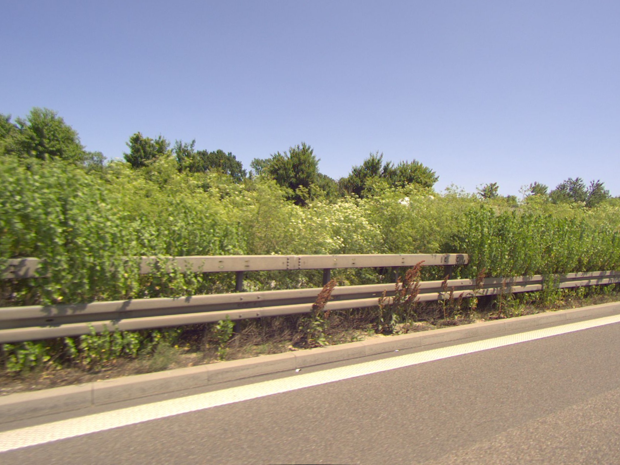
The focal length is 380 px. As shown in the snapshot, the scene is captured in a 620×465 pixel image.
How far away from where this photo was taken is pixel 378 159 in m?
41.4

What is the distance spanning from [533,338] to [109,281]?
5908mm

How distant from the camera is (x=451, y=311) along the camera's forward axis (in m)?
6.21

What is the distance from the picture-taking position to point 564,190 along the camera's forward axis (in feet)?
208

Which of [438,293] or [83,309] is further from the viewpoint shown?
[438,293]

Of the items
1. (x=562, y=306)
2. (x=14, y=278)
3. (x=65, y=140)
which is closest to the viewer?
(x=14, y=278)

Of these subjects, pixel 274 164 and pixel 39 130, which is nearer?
pixel 39 130

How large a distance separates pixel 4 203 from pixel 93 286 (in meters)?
1.06

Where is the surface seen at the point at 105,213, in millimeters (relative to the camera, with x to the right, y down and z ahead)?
(-2270, -207, 4262)

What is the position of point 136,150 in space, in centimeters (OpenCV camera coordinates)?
(-1335, -609, 2951)

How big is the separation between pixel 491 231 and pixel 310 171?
28628 mm

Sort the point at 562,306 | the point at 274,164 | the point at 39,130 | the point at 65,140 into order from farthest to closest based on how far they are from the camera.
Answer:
1. the point at 274,164
2. the point at 65,140
3. the point at 39,130
4. the point at 562,306

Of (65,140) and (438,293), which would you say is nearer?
(438,293)

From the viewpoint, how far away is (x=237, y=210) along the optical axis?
5.87 meters

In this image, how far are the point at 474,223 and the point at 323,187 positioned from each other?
1166 inches

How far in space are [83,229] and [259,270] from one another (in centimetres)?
199

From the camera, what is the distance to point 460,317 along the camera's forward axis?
6.41 meters

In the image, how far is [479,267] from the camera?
669 cm

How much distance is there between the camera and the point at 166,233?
17.3 ft

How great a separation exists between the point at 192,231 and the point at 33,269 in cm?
162

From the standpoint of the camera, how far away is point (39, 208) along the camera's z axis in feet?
12.4

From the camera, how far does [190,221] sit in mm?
4440

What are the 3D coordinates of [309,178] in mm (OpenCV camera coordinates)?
(4, -4806, 35412)
